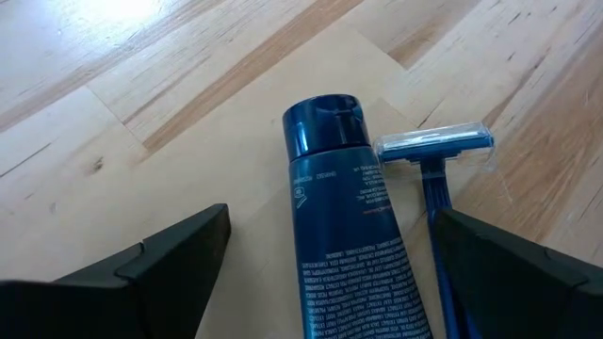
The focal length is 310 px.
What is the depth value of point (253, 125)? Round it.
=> Around 0.12 metres.
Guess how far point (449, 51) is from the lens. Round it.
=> Around 0.14 metres.
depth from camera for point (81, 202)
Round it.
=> Around 0.10 metres.
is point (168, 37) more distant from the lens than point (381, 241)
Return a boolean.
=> True
